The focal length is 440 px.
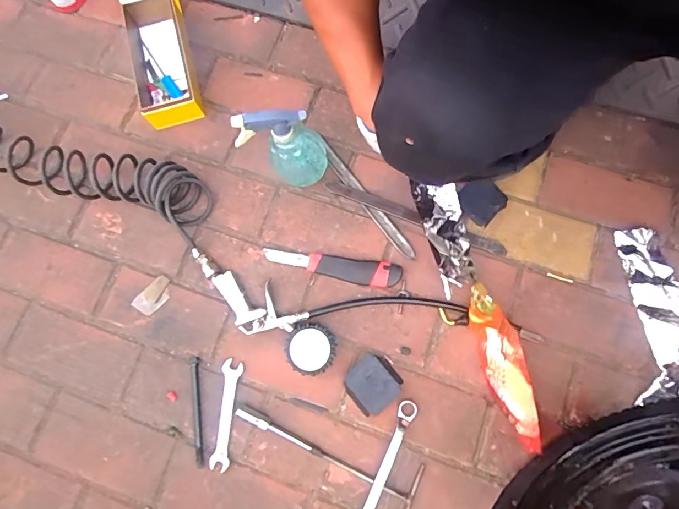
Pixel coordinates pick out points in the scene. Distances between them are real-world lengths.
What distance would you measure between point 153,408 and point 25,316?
258 mm

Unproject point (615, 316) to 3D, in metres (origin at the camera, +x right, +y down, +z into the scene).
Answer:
(0.404, 0.088, 0.652)

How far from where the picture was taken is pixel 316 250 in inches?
26.68

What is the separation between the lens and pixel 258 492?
0.629 metres

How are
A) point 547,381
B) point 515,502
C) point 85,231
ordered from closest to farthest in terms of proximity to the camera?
point 515,502 < point 547,381 < point 85,231

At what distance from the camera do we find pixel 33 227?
700 mm

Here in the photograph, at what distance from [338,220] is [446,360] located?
0.263 meters

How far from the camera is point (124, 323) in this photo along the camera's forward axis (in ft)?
2.220

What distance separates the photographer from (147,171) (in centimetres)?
64.5

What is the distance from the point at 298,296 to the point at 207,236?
0.580 feet

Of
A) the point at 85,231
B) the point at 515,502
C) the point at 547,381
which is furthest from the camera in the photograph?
the point at 85,231

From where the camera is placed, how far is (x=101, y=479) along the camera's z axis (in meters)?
0.649

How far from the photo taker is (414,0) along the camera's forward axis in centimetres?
71.2

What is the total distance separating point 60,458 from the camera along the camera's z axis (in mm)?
655

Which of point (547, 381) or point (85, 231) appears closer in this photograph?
point (547, 381)

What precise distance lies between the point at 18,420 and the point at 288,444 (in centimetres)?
40.2

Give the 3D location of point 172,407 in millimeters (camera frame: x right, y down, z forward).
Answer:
(-243, 219, 655)

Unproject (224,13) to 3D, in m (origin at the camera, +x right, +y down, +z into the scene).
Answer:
(-0.211, -0.446, 0.761)

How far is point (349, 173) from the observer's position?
0.697 meters

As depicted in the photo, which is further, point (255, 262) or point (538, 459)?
point (255, 262)

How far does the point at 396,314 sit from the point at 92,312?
1.527ft

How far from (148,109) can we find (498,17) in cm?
55.9

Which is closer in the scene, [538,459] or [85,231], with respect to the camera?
[538,459]
